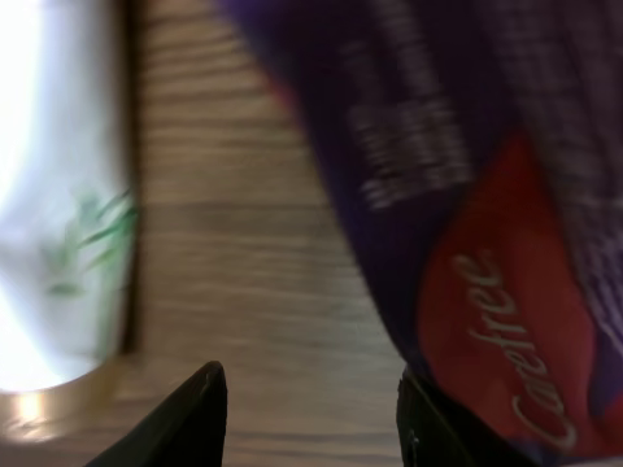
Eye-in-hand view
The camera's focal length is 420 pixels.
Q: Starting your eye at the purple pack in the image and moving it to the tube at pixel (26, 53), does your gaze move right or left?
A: Left
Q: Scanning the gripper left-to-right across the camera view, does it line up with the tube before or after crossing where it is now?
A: Before
